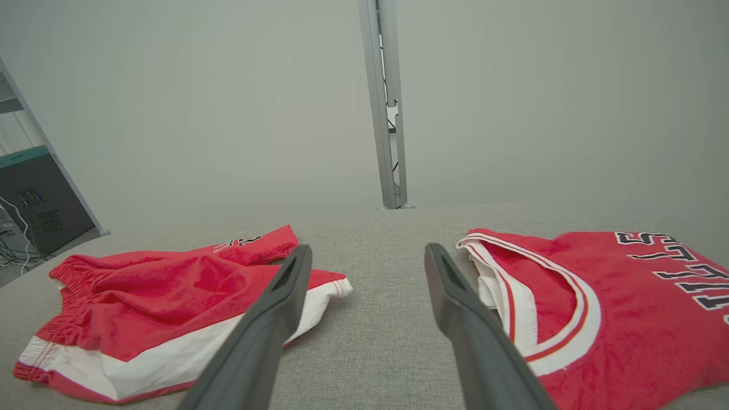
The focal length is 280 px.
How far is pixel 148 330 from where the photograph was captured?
23.6cm

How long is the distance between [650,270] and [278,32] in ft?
2.365

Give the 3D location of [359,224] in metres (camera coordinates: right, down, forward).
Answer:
(-0.007, 0.029, 0.414)

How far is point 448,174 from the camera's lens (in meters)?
0.713

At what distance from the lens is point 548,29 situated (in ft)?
1.780

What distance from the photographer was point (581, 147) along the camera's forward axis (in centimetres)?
63.0

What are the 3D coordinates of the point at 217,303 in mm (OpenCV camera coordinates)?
(-125, 85, 240)

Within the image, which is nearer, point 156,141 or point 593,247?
point 593,247

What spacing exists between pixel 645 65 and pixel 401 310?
28.02 inches

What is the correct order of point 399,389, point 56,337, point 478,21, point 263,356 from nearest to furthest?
point 263,356, point 399,389, point 56,337, point 478,21

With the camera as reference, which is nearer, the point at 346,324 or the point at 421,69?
the point at 346,324

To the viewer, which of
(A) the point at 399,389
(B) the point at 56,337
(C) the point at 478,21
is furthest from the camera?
(C) the point at 478,21

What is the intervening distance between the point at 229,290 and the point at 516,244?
0.274 meters

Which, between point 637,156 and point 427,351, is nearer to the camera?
point 427,351

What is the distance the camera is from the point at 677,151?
1.949 feet

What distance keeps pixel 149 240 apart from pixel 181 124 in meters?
0.385

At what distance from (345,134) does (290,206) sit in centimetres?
26.2

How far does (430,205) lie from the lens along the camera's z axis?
754 mm

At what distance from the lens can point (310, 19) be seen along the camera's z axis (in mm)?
595

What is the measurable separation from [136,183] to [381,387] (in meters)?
0.963

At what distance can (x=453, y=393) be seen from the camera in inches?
7.02

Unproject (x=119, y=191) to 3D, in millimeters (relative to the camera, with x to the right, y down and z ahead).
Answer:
(-756, -41, 850)

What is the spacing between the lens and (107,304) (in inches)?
10.41
